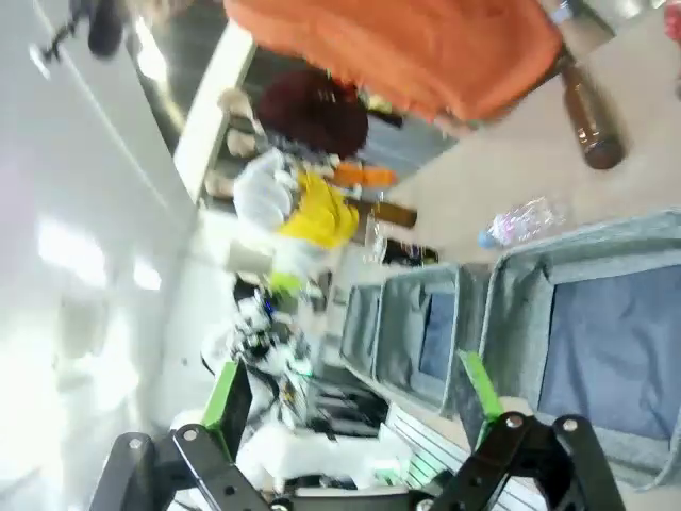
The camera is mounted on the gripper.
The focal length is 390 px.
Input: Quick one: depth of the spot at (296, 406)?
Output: 245.8 cm from the camera.
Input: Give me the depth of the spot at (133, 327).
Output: About 388.1 cm.
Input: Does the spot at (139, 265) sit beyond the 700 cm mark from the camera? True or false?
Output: false
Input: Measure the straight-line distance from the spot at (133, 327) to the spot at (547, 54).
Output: I get 443.5 cm.
